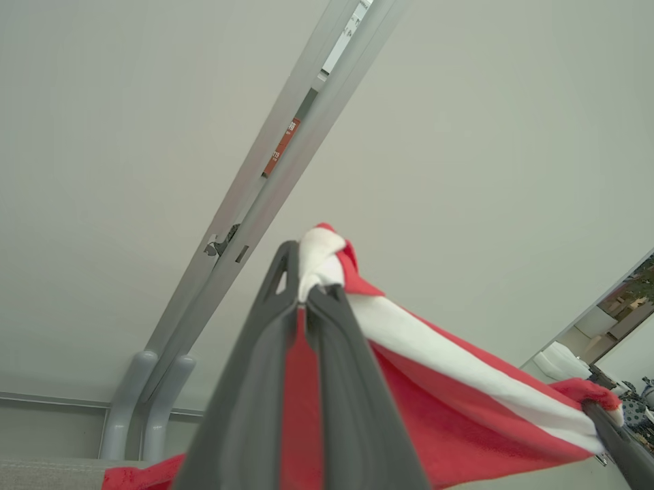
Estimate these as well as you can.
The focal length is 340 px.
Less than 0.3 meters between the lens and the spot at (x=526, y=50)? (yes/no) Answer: No.
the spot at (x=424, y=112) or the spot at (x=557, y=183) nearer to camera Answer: The spot at (x=424, y=112).
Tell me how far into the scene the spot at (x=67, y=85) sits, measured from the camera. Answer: 0.313 meters.
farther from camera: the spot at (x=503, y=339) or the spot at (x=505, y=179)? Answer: The spot at (x=503, y=339).
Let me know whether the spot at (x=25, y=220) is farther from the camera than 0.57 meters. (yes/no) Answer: No.
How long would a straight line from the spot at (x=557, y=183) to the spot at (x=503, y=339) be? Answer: 0.431 meters.
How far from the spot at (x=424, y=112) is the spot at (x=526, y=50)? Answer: 0.170 meters.
